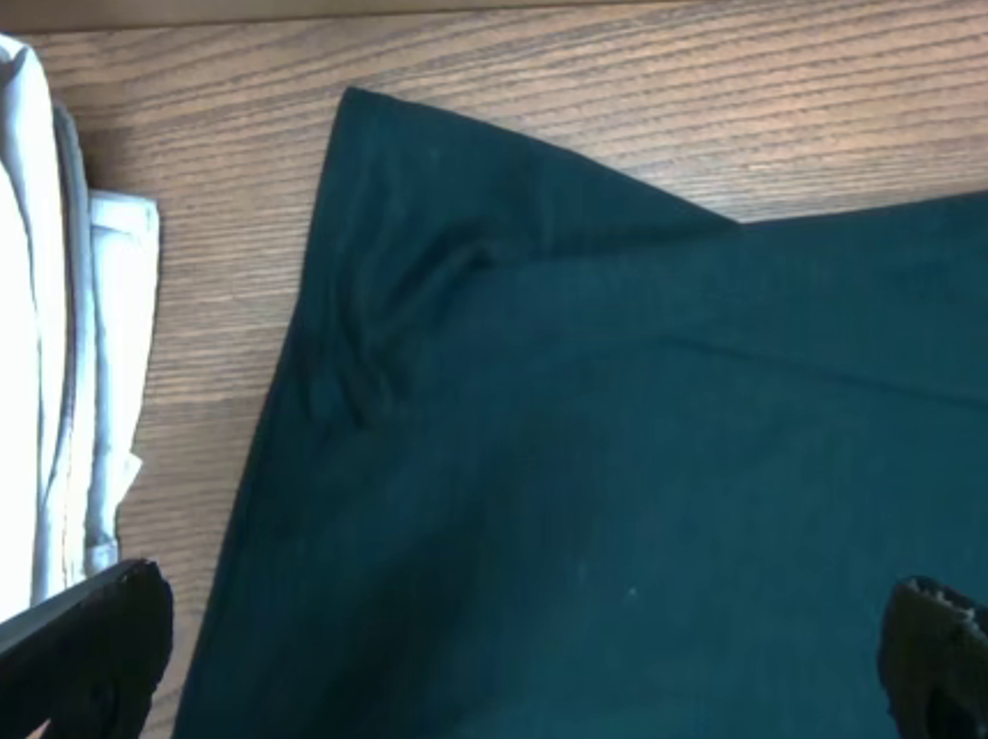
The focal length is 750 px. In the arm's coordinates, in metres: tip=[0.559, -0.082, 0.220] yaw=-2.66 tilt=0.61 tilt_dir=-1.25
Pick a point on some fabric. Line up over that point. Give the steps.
Fabric: pixel (648, 420)
Spot straight below the gripper: (466, 492)
Error right in the image ≈ 0.078 m
Error up in the image ≈ 0.032 m
Image right, in the arm's axes = (cos(yaw), sin(yaw)) = (cos(-2.66), sin(-2.66)) = (-0.886, -0.463)
Image up, in the arm's axes = (-sin(yaw), cos(yaw)) = (0.463, -0.886)
Move = error right * image right + error up * image up = 0.078 * (-0.886, -0.463) + 0.032 * (0.463, -0.886) = (-0.054, -0.064) m
New position = tip + move = (0.559, -0.082) + (-0.054, -0.064) = (0.505, -0.146) m
Distance to move = sqrt((-0.054)^2 + (-0.064)^2) = 0.084 m
Already lined up (within 0.02 m)? 0.084 >= 0.02, so no
